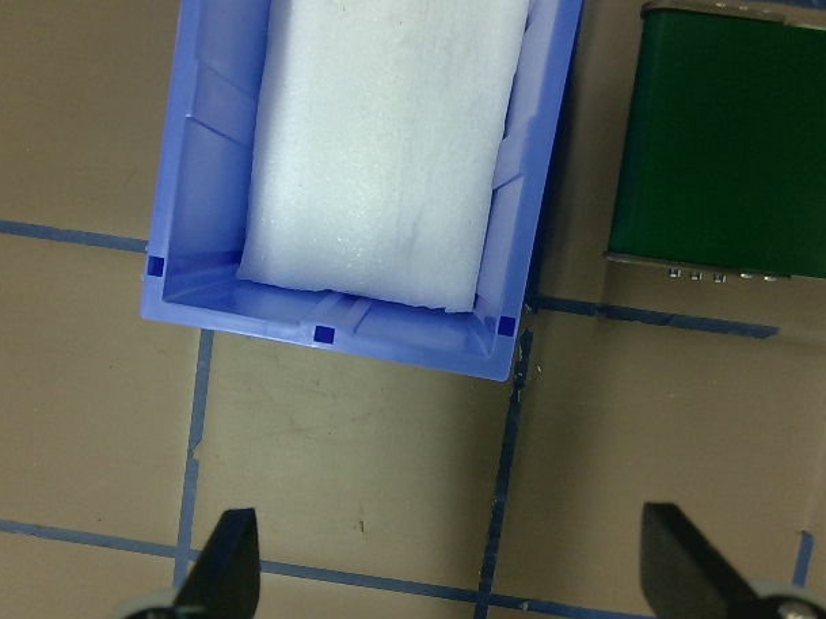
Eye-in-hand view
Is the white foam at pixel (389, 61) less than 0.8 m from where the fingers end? yep
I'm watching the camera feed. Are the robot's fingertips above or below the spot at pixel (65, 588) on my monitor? above
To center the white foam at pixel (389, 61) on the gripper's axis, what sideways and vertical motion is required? left: 0.019 m; up: 0.184 m
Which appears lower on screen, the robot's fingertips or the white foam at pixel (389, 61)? the robot's fingertips
